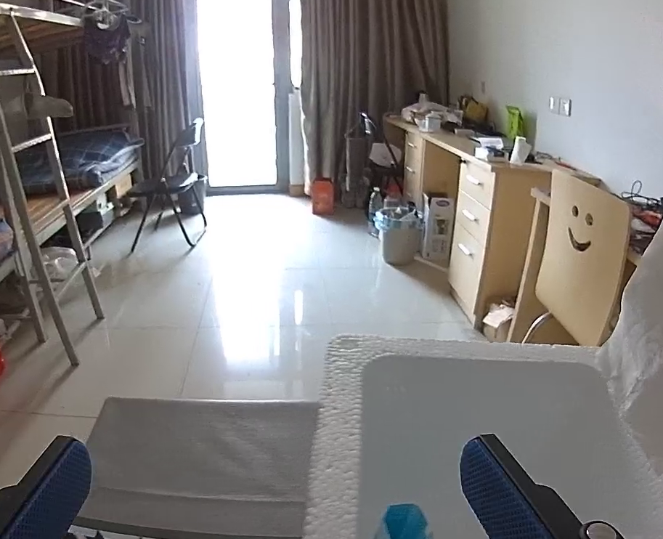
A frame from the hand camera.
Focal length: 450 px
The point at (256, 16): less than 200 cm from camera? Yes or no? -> No
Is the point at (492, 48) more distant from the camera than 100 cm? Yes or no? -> Yes
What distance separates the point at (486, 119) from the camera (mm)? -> 2792
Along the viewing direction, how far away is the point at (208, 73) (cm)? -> 334
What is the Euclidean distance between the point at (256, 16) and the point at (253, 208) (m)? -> 1.63
